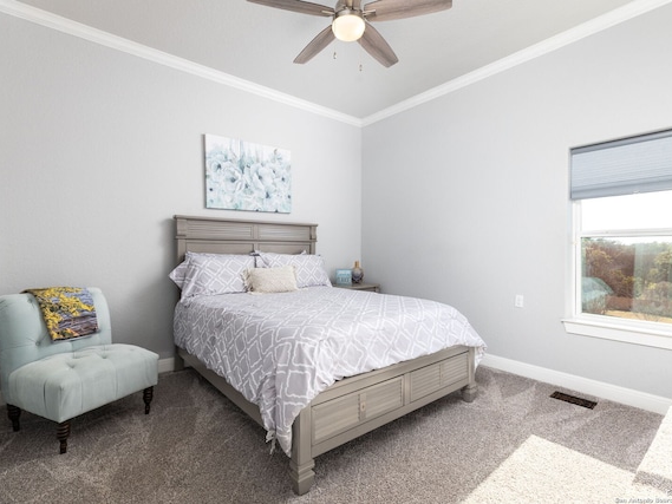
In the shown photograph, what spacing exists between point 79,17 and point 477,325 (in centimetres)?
430

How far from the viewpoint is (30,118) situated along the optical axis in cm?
257

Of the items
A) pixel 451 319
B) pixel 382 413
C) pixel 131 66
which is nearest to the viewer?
pixel 382 413

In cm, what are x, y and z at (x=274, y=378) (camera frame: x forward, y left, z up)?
(167, 30, -62)

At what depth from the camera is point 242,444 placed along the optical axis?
6.54 ft

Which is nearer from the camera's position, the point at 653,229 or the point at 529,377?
the point at 653,229

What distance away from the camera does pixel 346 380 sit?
179 centimetres

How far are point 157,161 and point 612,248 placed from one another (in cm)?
394

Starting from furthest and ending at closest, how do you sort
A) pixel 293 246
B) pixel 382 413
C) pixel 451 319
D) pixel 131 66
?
pixel 293 246
pixel 131 66
pixel 451 319
pixel 382 413

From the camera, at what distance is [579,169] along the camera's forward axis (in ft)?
9.02

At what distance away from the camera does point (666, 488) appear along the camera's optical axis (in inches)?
44.2

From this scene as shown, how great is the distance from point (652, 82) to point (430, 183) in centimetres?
190

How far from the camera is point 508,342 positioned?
3.16m

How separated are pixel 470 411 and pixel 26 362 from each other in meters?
2.89

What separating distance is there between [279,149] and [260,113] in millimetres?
417

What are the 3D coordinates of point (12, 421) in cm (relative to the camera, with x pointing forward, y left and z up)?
(210, 200, -105)

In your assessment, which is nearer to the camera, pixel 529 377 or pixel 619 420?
pixel 619 420

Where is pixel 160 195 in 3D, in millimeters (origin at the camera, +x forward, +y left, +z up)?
(3140, 1623, 523)

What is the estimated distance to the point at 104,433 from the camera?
6.84ft

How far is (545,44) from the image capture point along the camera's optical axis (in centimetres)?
284

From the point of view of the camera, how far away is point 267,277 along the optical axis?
310 cm

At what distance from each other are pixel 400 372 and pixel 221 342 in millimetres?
1161

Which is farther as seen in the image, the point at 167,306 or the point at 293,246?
the point at 293,246
